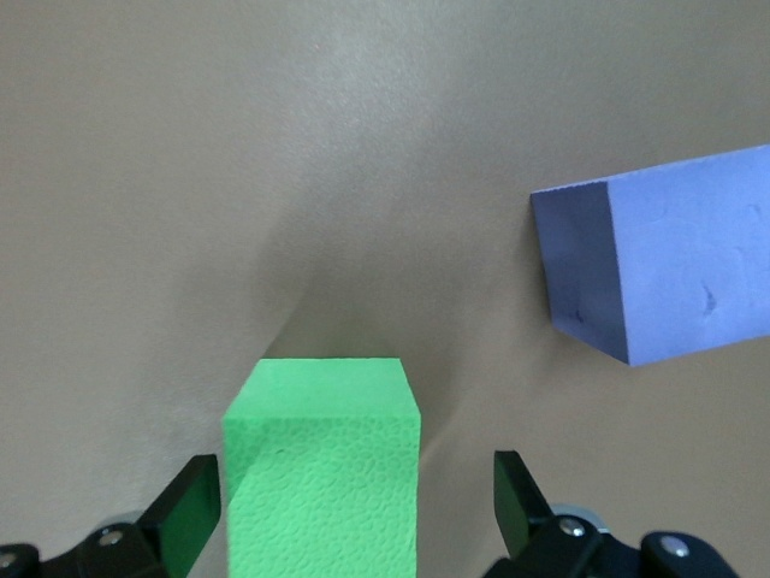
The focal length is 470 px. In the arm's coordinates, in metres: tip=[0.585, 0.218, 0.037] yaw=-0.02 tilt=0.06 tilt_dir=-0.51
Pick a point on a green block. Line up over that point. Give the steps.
Green block: at (321, 432)
Where the gripper would land: (357, 460)
Gap right in the image ≈ -0.009 m
Gap up in the image ≈ 0.020 m
Image right, in the arm's axes = (cos(yaw), sin(yaw)) = (cos(-0.02), sin(-0.02)) = (1.000, -0.020)
Image up, in the arm's axes = (-sin(yaw), cos(yaw)) = (0.020, 1.000)
Move = gap right × image right + gap up × image up = -0.009 × (1.000, -0.020) + 0.020 × (0.020, 1.000) = (-0.009, 0.020) m
Goal = tip + move = (0.585, 0.218) + (-0.009, 0.020) = (0.576, 0.238) m
Length of the move = √((-0.009)² + 0.020²) = 0.022 m
Lined up to begin with (within 0.02 m)? 0.022 ≥ 0.02, so no
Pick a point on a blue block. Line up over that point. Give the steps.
Blue block: at (656, 253)
Where the gripper would land: (357, 460)
Gap right in the image ≈ 0.094 m
Gap up in the image ≈ 0.072 m
Image right, in the arm's axes = (cos(yaw), sin(yaw)) = (cos(-0.02), sin(-0.02)) = (1.000, -0.020)
Image up, in the arm's axes = (-sin(yaw), cos(yaw)) = (0.020, 1.000)
Move = gap right × image right + gap up × image up = 0.094 × (1.000, -0.020) + 0.072 × (0.020, 1.000) = (0.095, 0.070) m
Goal = tip + move = (0.585, 0.218) + (0.095, 0.070) = (0.680, 0.288) m
Length of the move = √(0.095² + 0.070²) = 0.118 m
Lined up to begin with (within 0.02 m)? 0.118 ≥ 0.02, so no
